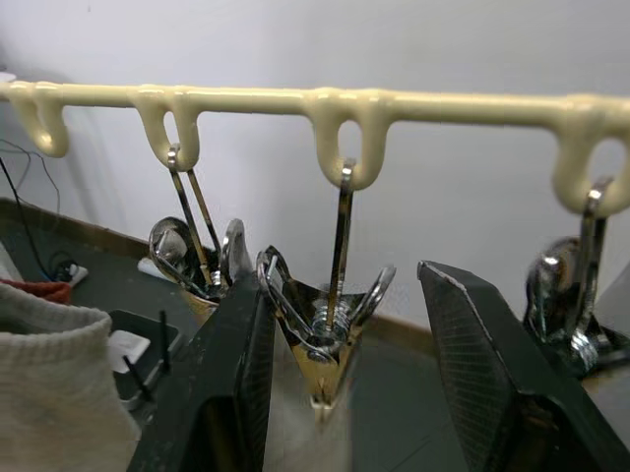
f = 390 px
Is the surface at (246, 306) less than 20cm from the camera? Yes
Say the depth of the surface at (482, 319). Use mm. 71mm
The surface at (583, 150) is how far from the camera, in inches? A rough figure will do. 3in
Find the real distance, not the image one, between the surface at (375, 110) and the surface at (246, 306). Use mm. 55mm
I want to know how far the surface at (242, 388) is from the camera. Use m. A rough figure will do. 0.06m
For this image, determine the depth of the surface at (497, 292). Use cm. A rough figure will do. 8cm
